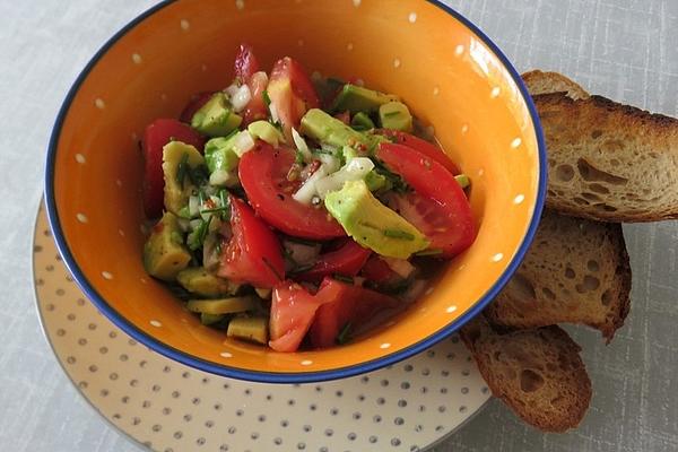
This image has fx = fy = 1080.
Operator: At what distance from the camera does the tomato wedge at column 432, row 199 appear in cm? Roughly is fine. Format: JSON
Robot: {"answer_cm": 42}
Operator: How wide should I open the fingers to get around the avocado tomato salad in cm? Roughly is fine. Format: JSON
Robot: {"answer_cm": 13}
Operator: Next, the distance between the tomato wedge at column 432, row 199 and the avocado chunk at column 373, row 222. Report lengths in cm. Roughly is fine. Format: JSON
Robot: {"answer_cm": 4}
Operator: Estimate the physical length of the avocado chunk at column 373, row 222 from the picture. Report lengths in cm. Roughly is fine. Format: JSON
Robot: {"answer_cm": 4}
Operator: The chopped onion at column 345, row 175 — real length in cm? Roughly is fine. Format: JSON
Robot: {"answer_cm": 2}
